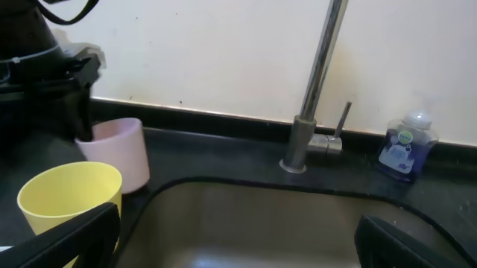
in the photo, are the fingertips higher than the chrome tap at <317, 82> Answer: no
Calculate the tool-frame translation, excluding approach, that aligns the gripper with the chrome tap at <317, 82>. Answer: right: 11.7 cm and down: 2.9 cm
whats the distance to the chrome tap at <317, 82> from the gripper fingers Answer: 31.8 cm
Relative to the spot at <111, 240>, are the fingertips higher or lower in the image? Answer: higher
